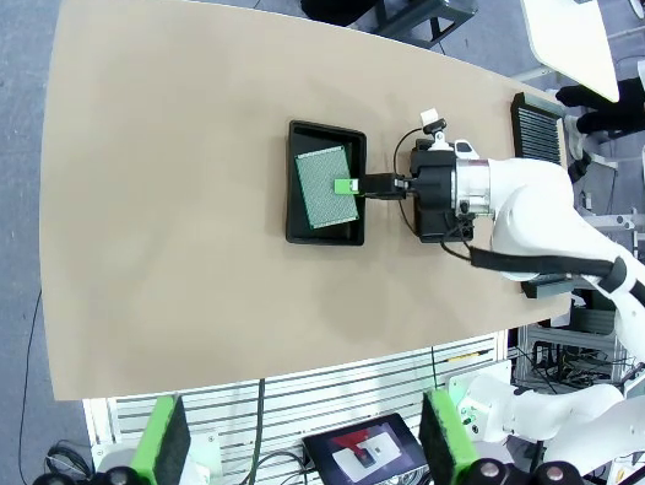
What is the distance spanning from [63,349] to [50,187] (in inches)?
8.75

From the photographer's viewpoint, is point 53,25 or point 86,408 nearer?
point 86,408

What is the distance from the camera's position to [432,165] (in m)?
0.623

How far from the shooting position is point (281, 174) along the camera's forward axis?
2.233 ft

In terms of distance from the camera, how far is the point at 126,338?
565mm

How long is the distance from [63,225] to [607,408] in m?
1.049

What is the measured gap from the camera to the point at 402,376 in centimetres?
96.2

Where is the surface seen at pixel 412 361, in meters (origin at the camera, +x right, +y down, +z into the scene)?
(0.208, 0.270, 0.972)

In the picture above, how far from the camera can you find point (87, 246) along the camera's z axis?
0.541 meters

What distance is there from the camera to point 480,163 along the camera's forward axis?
1.981 ft

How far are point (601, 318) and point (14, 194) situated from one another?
2624 millimetres

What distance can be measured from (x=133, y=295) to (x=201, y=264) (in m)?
0.109

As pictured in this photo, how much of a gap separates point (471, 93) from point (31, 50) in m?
1.373

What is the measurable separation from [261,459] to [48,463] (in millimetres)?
954

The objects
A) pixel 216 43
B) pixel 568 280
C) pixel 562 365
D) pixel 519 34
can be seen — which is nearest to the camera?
pixel 216 43

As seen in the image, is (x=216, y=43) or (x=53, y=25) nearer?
(x=216, y=43)

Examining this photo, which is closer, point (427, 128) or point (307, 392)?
point (427, 128)

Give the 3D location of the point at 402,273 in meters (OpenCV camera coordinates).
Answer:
(0.147, 0.055, 0.796)

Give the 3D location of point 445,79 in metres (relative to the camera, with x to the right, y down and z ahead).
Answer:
(0.258, -0.342, 0.859)

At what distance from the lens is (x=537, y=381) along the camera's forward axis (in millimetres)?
2149

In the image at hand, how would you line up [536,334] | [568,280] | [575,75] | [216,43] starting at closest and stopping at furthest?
1. [216,43]
2. [568,280]
3. [575,75]
4. [536,334]

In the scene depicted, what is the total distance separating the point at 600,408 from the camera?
0.763 meters

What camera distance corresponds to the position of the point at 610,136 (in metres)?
2.952
